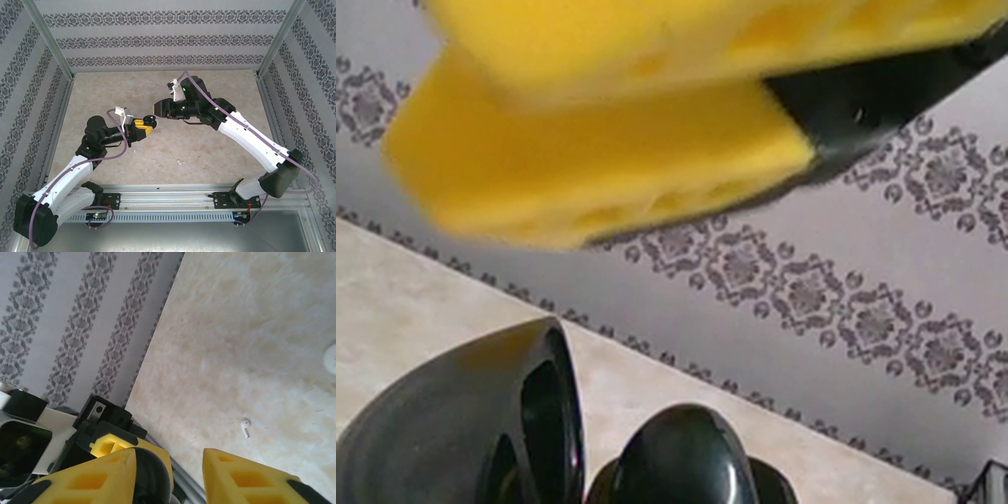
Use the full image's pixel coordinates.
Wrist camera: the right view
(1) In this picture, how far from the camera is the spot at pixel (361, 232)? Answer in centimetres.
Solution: The spot at pixel (361, 232) sits about 79.5 cm away.
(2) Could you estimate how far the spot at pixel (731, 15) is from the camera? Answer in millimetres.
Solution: Approximately 89 mm.
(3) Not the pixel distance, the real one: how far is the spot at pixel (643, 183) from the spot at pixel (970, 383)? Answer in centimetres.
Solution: Around 68.5 cm.
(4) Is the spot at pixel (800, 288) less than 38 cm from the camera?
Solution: no
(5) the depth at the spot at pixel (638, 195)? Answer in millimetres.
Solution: Estimated at 136 mm.
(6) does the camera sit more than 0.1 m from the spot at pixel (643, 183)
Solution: yes
